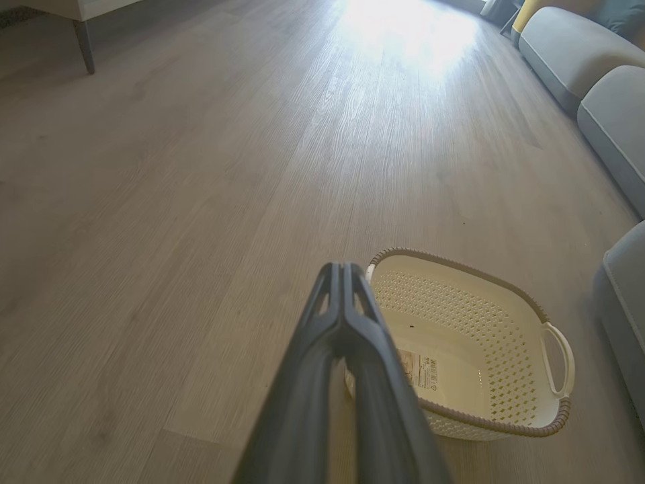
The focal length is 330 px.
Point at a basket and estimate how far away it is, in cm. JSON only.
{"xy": [468, 325], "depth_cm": 59.1}
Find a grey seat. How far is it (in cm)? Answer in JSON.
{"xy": [572, 51], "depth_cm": 170.9}
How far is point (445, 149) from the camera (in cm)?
111.0
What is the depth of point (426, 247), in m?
0.764
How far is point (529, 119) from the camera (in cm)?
150.8
